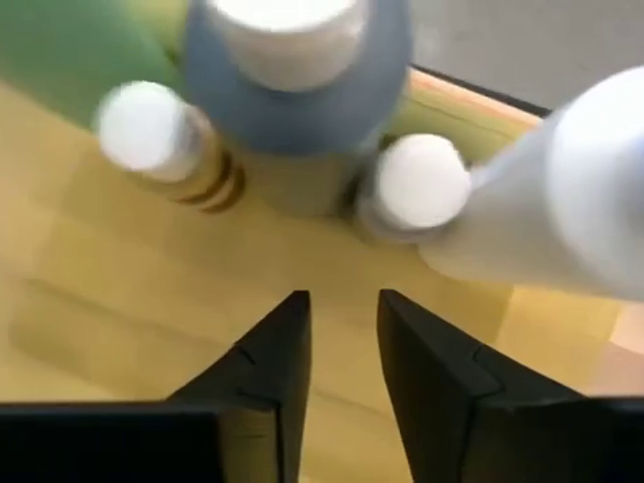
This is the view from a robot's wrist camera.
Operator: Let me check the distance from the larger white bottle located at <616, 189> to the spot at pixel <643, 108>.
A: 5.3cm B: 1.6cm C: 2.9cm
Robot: B: 1.6cm
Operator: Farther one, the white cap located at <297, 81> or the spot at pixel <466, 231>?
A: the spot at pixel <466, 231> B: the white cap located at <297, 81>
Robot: A: the spot at pixel <466, 231>
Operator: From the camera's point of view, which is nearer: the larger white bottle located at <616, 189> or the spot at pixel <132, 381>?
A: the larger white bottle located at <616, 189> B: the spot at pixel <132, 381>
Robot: A: the larger white bottle located at <616, 189>
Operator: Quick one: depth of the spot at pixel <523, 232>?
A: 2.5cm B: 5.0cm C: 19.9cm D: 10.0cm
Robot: D: 10.0cm
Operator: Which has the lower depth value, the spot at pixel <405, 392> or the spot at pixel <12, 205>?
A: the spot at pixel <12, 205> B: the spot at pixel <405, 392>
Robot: B: the spot at pixel <405, 392>
